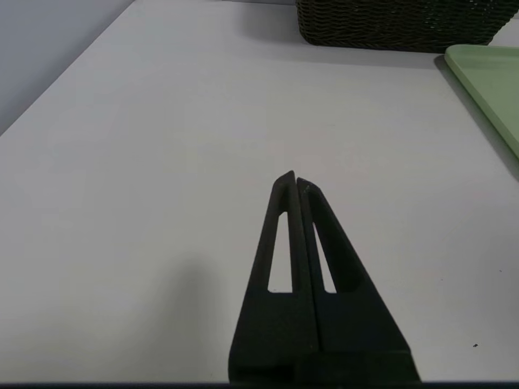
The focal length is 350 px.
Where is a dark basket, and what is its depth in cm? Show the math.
Position in the image: (390, 25)
Edge pixels: (299, 26), (502, 26)
Size in pixels = 502 - 299 = 203 px
True size ~ 23.7 cm
Depth = focal length * true size / size in pixels = 350 * 23.7 / 203 = 40.9 cm
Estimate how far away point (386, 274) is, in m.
0.206
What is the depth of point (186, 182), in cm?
25.5
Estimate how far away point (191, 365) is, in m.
0.166
